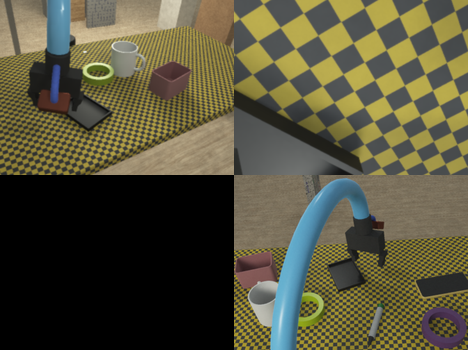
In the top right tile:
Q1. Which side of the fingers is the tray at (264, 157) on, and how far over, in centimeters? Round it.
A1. left 4

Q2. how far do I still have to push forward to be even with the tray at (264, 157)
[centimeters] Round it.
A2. 4

